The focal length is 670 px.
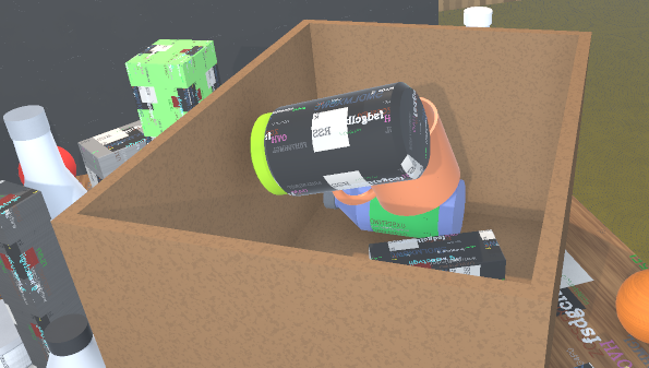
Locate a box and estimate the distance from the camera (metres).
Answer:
(23, 261), 0.524 metres

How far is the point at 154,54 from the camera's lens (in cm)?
69.7

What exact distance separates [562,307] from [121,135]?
56.1 cm

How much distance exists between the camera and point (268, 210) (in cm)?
68.1

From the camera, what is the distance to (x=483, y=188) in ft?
2.45

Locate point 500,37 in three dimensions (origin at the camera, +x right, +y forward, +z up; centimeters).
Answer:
(17.3, 65.2, 14.4)

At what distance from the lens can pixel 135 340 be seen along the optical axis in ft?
1.50

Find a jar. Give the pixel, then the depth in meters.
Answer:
[343, 142], 0.546 meters

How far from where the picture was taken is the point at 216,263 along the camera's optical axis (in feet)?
1.27

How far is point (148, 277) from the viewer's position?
417 mm

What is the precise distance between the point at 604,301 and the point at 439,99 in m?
0.27

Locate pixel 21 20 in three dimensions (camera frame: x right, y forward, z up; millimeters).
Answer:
(-439, 1004, 237)

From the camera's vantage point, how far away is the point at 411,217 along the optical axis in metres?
0.70

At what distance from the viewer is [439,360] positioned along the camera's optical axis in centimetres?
36.2
